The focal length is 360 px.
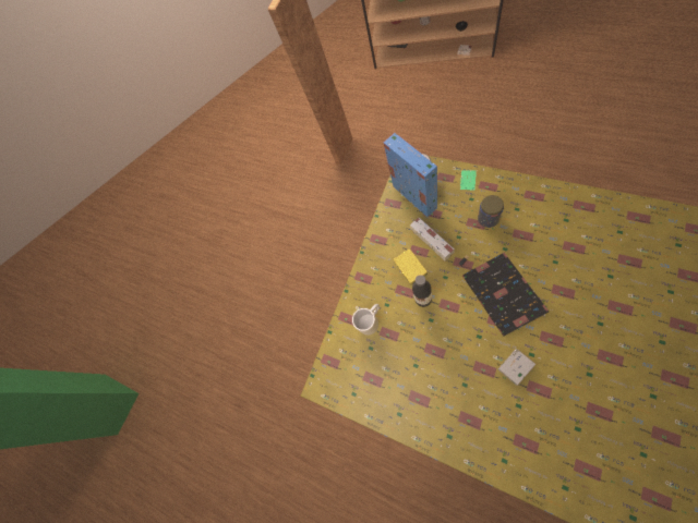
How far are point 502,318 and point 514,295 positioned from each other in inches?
3.49

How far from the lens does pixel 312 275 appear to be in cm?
231.5

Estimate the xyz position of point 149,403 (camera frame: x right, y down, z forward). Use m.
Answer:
(-1.252, 0.895, 2.268)

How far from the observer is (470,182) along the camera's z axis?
1386mm

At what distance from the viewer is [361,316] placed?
4.248ft

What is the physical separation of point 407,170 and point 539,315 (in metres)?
0.637

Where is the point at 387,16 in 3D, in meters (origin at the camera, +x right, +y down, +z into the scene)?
(0.261, -1.648, 2.427)

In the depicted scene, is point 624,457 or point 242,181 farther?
point 242,181

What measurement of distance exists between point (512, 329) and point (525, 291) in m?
0.137

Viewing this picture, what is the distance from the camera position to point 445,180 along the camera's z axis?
4.640 ft

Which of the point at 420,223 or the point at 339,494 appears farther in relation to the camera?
the point at 339,494

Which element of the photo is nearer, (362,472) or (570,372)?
(570,372)

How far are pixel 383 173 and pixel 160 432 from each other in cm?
215.1

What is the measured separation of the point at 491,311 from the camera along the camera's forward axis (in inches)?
47.22

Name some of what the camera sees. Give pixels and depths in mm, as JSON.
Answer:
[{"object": "book", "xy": [505, 294], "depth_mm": 1207}, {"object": "mug", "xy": [365, 320], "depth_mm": 1292}, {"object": "box", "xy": [412, 174], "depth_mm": 1194}]

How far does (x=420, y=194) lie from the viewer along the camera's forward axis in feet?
4.153

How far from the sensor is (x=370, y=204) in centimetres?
239.5

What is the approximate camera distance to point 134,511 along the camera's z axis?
206.3 centimetres
